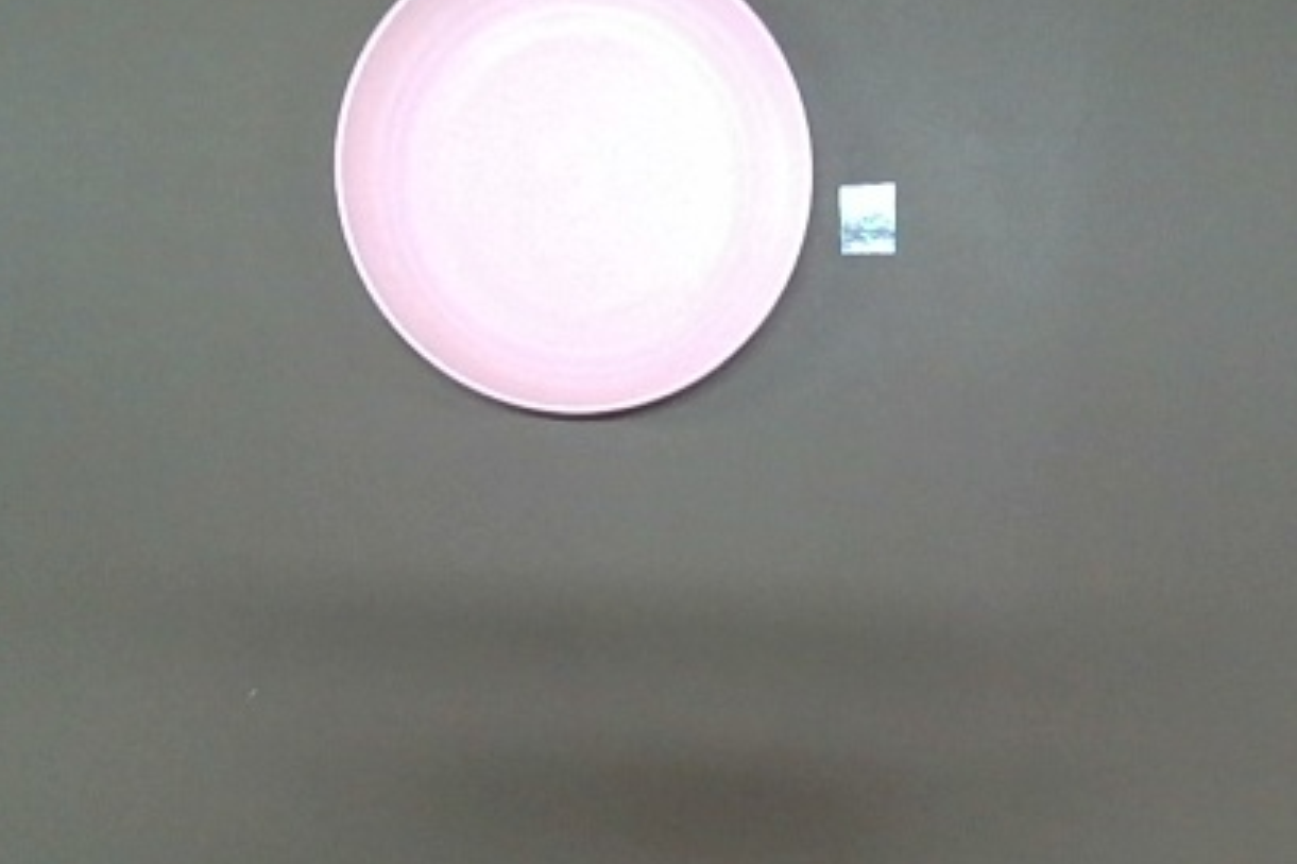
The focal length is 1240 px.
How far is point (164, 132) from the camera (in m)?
0.529
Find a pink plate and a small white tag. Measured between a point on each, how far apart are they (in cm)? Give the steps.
Pink plate: at (572, 145), depth ≈ 52.7 cm
Small white tag: at (862, 205), depth ≈ 53.7 cm
Offset across the image ≈ 12.7 cm
Depth offset = 53.7 - 52.7 = 1.0 cm
Distance = sqrt(offset across the image^2 + depth offset^2) = sqrt(12.7^2 + 1.0^2) = 12.7 cm
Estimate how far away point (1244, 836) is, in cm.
57.2
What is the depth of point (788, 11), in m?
0.527
